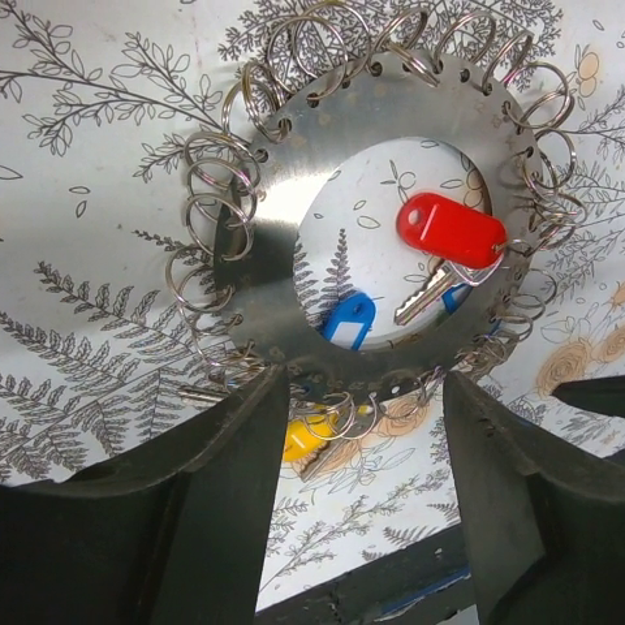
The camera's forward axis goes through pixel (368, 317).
Q: What is the camera-relative position of the red key, in cm, with the axes x right, y down, z forward?
A: (2.5, -3.5, 19.5)
Q: Estimate the blue tag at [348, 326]'s position minus the fingertip point, component-wise along the camera axes x right, y down, z forward, in cm.
A: (-0.7, -1.4, 5.5)
